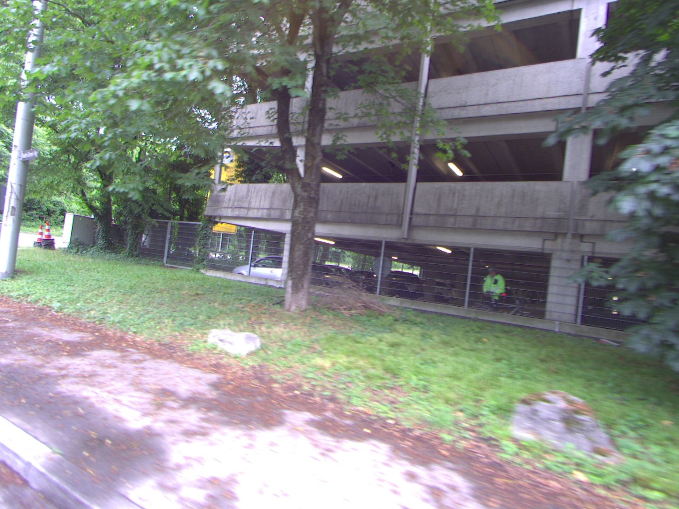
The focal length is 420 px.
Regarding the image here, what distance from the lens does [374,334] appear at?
6.94 m

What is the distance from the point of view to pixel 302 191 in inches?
320

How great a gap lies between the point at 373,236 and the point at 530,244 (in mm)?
4240

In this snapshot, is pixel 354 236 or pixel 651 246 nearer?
pixel 651 246

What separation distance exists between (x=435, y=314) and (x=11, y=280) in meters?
9.92

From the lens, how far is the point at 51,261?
42.0ft

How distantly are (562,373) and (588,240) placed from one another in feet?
17.8

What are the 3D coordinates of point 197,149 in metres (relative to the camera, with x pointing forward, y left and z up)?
(5.81, 1.97, 1.40)

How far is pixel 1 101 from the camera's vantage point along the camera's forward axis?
7.69m

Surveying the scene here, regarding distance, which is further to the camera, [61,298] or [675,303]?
[61,298]

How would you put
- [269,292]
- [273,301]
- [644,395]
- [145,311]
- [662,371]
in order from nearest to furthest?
1. [644,395]
2. [662,371]
3. [145,311]
4. [273,301]
5. [269,292]

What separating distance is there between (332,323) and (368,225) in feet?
18.7

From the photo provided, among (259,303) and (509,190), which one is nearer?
(259,303)

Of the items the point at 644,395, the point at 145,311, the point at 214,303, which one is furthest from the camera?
the point at 214,303

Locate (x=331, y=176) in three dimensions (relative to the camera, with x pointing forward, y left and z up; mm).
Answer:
(19302, 368, 3451)

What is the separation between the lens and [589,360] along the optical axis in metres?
6.38

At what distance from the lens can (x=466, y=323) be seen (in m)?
9.04

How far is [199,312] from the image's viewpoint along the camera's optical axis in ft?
24.4

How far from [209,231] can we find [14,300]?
8750 mm

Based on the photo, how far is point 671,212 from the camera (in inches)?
145

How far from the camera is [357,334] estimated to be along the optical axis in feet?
22.1

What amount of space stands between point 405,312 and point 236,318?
383 centimetres

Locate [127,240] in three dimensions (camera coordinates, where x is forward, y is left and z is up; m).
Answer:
(18.61, 9.58, 0.62)
